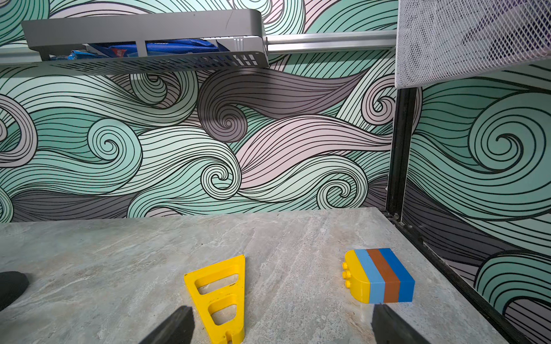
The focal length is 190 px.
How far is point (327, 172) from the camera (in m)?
0.538
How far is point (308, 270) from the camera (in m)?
0.285
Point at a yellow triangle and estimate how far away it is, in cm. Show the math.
Position in the image: (226, 296)
Edges: (192, 299), (244, 299)
Size in the image = 244 - 192 = 52 px
Real size ≈ 6.5 cm
Distance = focal length · real size / size in the image = 190 · 6.5 / 52 = 23.8 cm
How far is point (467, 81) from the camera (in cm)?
30.3
